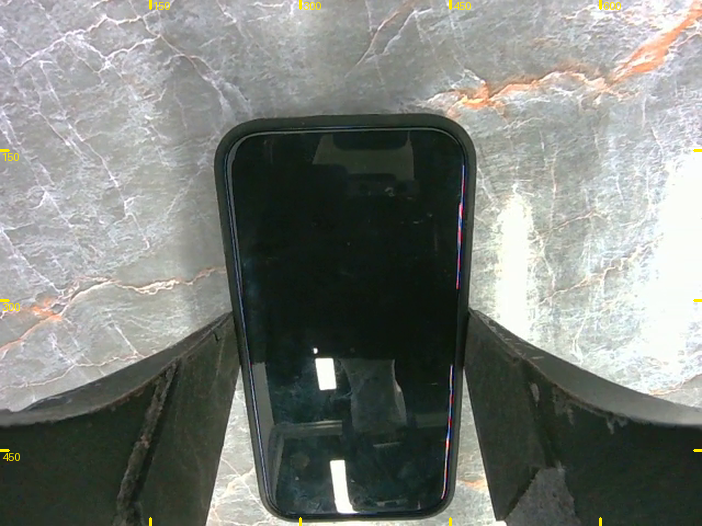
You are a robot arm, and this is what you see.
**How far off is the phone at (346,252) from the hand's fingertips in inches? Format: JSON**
{"answer_in": 1.1}

